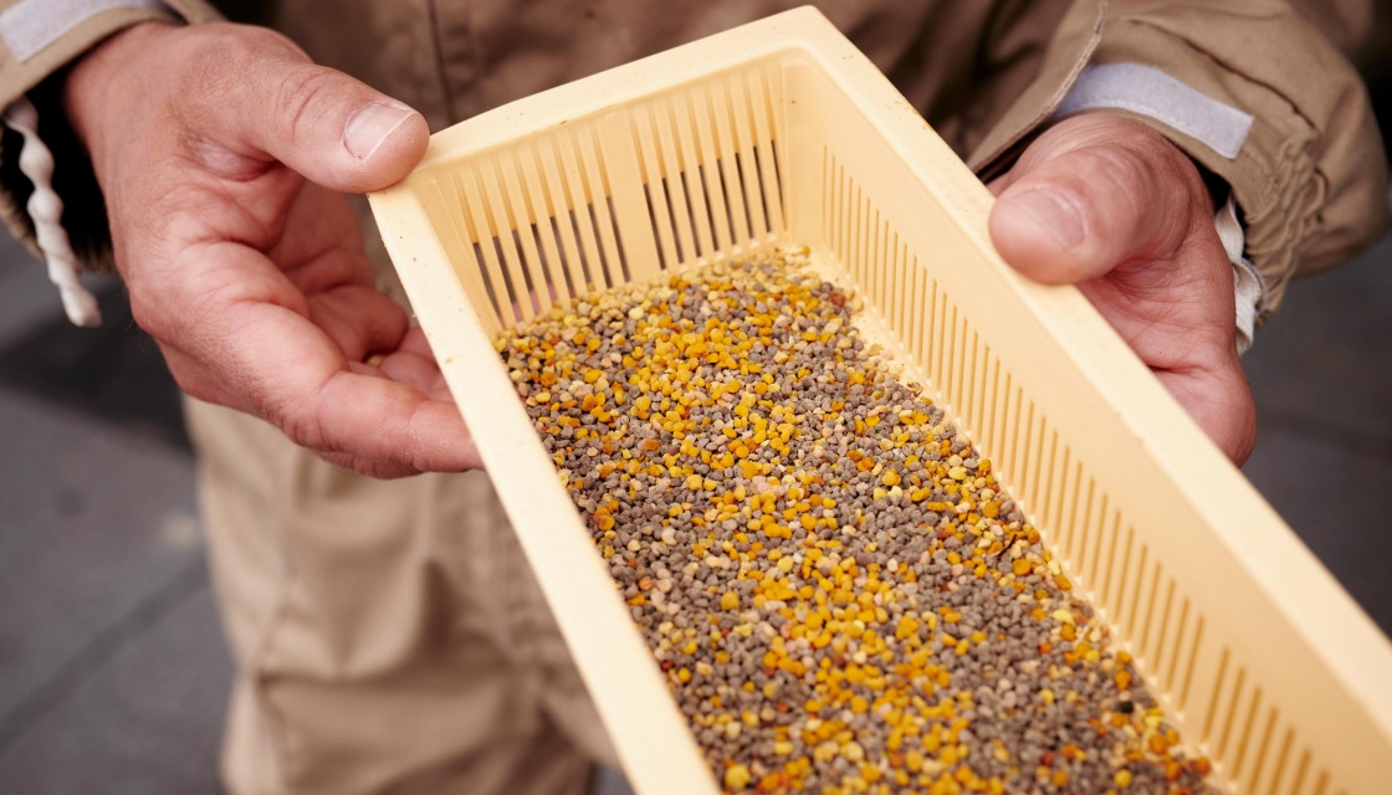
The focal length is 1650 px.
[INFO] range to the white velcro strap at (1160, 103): 27.0in
